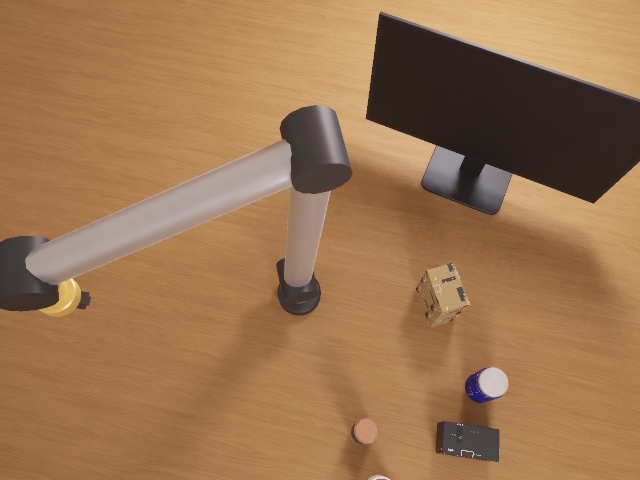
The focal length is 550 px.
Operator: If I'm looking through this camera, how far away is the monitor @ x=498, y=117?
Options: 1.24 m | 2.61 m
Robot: 1.24 m
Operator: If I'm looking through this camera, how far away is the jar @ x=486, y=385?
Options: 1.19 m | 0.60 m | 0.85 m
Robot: 1.19 m
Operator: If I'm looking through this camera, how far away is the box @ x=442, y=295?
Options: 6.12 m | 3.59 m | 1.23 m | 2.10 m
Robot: 1.23 m
